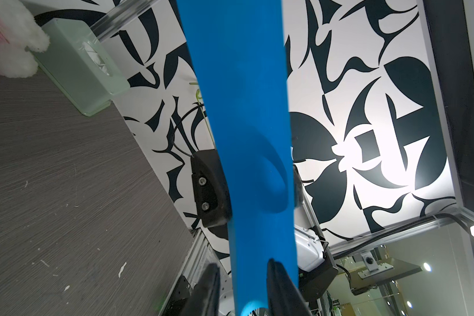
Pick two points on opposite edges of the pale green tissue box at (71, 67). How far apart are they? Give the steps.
Real size ≈ 15.1 cm
Edge pixels: (53, 81), (102, 46)
Apparent size = √((102 - 53)² + (81 - 46)²) = 60 px
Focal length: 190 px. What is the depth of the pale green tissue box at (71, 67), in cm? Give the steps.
Distance = focal length · real size / apparent size = 190 · 15.1 / 60 = 47.8 cm
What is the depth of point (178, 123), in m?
0.709
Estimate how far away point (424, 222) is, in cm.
68.8
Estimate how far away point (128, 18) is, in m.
0.618
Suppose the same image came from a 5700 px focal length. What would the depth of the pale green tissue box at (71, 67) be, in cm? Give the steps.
Distance = focal length · real size / apparent size = 5700 · 15.1 / 60 = 1434.5 cm
